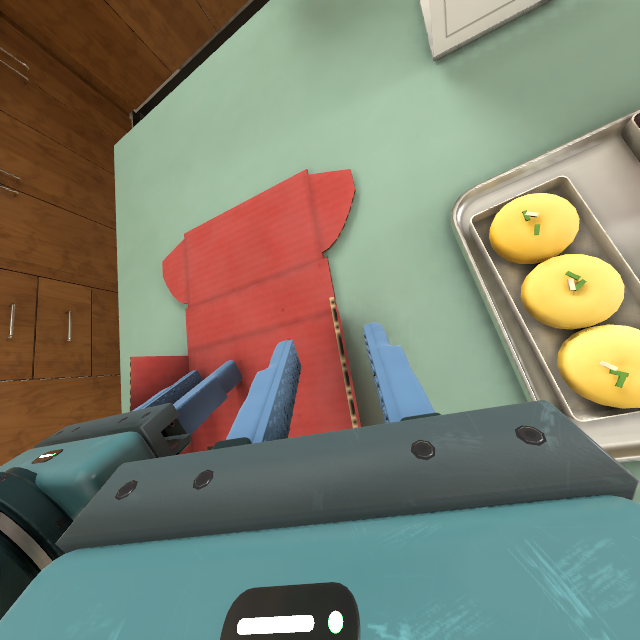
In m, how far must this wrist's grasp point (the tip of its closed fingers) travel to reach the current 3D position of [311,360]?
0.061

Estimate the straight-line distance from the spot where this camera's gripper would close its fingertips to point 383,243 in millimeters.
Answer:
100

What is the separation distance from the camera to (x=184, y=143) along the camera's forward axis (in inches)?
12.98

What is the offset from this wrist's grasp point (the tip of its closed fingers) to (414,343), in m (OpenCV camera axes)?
(0.061, 0.001, 0.029)

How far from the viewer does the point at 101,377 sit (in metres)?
1.202

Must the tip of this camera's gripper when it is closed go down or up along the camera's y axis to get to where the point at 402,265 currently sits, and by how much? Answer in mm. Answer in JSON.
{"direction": "up", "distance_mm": 57}

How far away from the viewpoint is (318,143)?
24.0 centimetres

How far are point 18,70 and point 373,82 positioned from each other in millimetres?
2170

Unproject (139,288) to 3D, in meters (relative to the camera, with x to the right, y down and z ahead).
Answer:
(-0.232, -0.041, 0.327)

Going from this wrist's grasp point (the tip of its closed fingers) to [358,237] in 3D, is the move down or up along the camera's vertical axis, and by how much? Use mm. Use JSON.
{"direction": "up", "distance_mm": 84}

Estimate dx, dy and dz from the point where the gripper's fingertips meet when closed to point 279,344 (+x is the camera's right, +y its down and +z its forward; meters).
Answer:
(-0.030, -0.002, -0.005)

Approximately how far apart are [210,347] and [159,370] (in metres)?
0.049

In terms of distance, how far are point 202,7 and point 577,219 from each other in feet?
7.561

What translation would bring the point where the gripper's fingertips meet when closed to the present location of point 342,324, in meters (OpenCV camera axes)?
(0.012, -0.012, 0.053)

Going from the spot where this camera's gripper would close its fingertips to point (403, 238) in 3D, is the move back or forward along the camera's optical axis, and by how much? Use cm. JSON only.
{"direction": "forward", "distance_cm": 4.2}

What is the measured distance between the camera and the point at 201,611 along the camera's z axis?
3.8cm

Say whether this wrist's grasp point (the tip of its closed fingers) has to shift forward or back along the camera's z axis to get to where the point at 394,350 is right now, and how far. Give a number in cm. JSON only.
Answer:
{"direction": "back", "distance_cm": 4.0}

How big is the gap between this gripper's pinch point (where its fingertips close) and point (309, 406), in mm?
76

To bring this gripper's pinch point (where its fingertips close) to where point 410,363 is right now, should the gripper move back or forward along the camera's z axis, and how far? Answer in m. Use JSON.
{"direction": "forward", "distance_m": 0.028}

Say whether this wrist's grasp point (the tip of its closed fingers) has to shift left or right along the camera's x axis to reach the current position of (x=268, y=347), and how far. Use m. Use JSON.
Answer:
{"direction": "left", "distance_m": 0.053}
